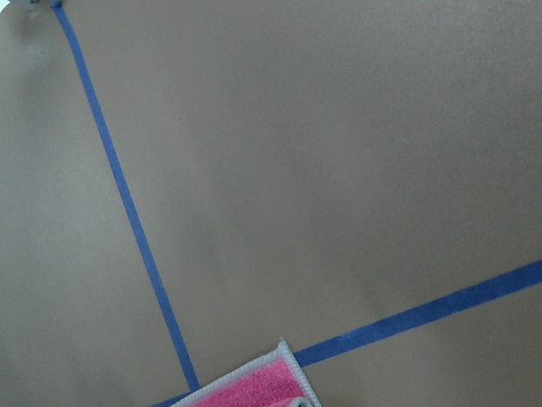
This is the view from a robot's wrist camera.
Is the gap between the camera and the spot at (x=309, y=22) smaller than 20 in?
yes
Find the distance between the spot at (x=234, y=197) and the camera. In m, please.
0.283 m
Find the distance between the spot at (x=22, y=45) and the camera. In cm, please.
40.0 cm
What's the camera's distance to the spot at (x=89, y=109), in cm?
35.4 cm
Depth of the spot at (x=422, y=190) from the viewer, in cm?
22.6 cm
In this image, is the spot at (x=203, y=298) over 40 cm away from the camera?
no
